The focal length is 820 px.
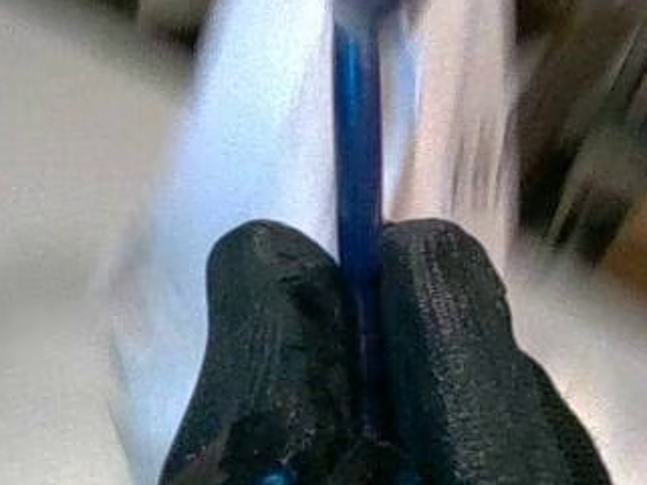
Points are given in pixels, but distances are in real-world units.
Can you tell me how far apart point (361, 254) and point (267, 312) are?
0.061 feet

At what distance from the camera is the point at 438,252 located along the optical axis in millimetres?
86

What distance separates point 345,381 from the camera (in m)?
0.071

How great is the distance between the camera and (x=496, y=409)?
66 mm

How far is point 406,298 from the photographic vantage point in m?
0.081

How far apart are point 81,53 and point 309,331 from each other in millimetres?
890

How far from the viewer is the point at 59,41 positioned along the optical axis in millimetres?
908

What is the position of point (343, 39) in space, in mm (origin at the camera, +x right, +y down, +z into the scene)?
(2, -22, 88)

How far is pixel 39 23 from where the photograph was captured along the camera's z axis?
0.932 metres

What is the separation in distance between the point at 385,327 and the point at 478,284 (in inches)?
0.40

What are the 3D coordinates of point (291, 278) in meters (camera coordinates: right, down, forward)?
(-0.003, 0.004, 0.082)

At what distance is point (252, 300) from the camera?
0.258 ft

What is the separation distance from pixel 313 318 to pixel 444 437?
0.018 m

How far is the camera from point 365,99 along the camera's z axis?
9.0 centimetres

